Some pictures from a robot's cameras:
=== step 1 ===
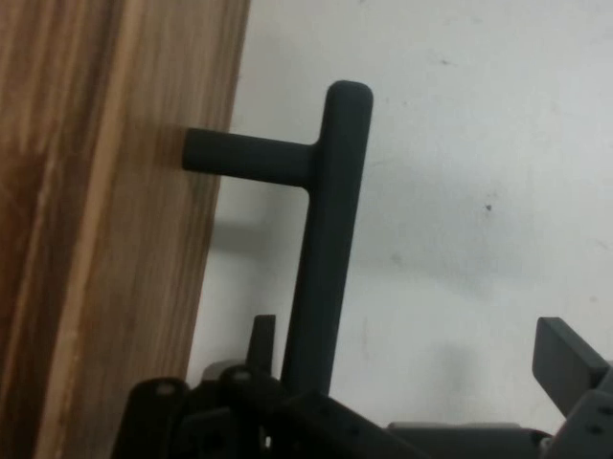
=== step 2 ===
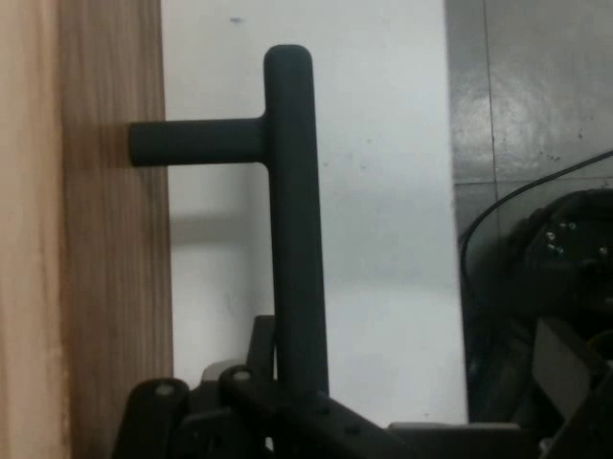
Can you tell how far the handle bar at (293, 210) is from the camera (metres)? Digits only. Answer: 0.151
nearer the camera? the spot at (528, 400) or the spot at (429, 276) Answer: spot at (429, 276)
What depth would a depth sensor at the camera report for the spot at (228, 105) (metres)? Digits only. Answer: 0.253
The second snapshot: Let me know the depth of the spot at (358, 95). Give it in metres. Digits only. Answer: 0.254
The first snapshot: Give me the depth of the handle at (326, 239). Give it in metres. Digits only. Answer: 0.172
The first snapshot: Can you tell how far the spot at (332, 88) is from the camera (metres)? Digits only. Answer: 0.179
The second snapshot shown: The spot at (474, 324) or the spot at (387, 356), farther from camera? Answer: spot at (474, 324)
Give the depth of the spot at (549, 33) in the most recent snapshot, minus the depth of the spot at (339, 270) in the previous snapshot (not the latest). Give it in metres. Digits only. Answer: 0.684
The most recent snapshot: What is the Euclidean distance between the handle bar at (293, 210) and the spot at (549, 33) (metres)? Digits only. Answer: 0.840
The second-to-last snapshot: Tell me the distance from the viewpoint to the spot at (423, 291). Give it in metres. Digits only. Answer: 0.246
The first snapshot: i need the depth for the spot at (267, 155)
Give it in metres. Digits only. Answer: 0.181
